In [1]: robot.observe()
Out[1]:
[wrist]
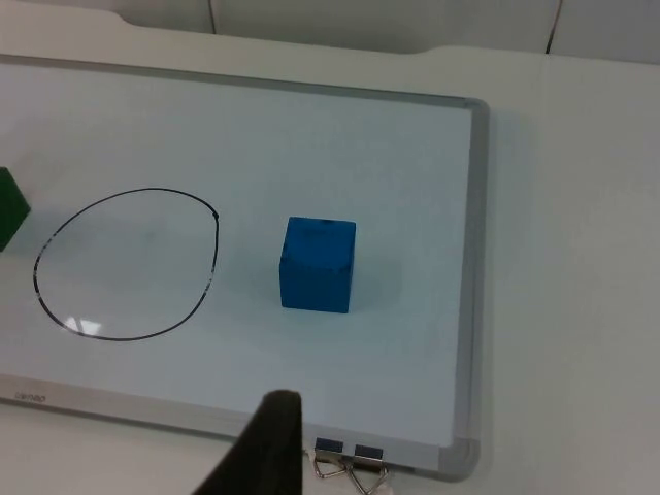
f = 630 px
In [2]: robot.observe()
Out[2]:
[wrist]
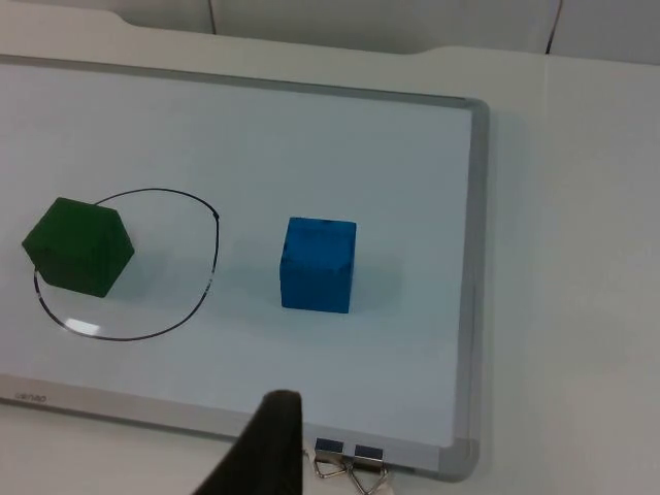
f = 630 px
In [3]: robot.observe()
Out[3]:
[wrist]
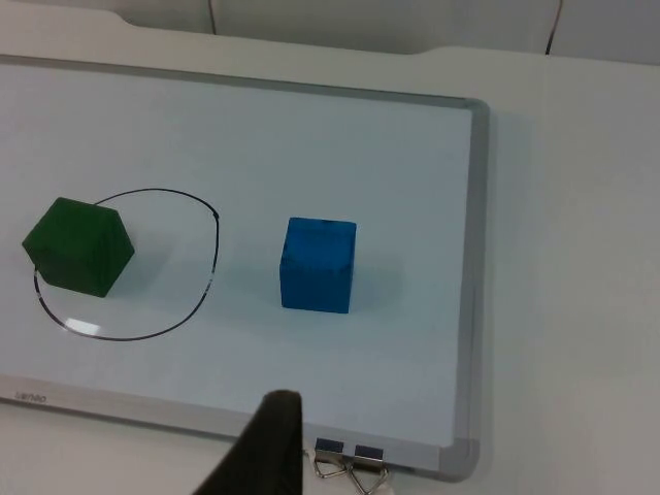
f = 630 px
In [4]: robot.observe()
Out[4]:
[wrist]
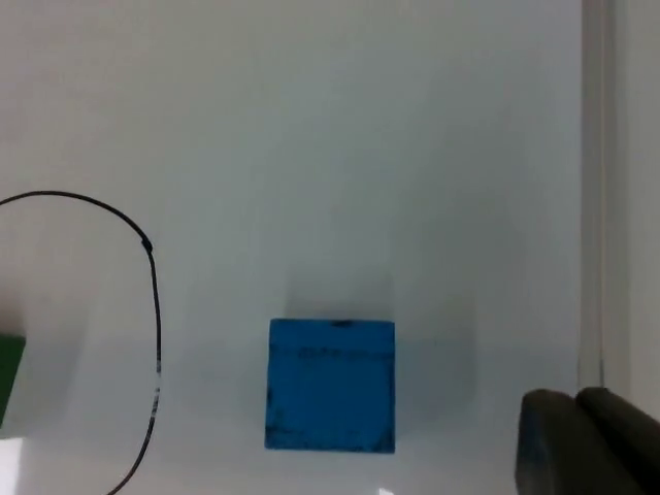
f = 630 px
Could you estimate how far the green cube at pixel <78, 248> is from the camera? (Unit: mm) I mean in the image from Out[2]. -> Close to 448 mm.
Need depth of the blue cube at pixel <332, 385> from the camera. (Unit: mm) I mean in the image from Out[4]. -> Roughly 247 mm.
